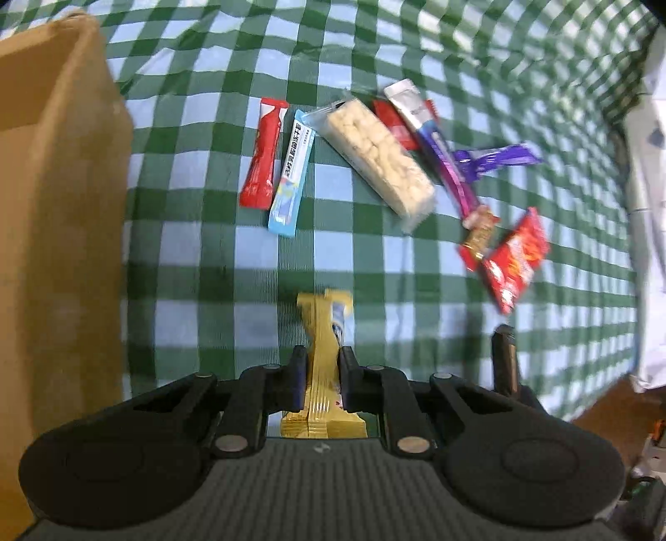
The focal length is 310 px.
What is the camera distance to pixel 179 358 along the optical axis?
0.199m

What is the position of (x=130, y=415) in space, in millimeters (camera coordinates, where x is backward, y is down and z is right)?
(-61, 34, -48)

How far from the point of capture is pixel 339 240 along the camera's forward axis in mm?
243

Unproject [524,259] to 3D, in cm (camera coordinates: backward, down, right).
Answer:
(-29.6, -2.1, 22.6)

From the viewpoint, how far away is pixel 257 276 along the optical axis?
0.220m

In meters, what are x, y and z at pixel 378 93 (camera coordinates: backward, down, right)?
(-0.263, -0.182, 0.054)

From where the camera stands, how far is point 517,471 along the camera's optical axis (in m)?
0.043

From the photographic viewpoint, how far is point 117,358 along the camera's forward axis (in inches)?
7.13

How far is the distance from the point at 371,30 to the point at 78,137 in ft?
1.050

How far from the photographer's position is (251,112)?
227 millimetres

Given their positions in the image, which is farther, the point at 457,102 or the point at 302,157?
the point at 457,102

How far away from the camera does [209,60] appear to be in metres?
0.217

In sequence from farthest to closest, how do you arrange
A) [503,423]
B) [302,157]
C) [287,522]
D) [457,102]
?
[457,102] > [302,157] > [503,423] > [287,522]

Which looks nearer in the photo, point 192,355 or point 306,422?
point 306,422

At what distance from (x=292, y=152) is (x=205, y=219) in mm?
86

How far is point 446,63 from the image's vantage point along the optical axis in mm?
296

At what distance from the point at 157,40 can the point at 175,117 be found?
0.357 feet

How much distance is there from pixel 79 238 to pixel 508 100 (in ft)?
1.636

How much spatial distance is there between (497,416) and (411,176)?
215 mm

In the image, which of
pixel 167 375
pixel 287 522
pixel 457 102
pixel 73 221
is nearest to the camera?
pixel 287 522

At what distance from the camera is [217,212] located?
0.216 m

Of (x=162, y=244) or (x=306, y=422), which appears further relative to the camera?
(x=162, y=244)

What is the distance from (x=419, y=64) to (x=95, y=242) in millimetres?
362
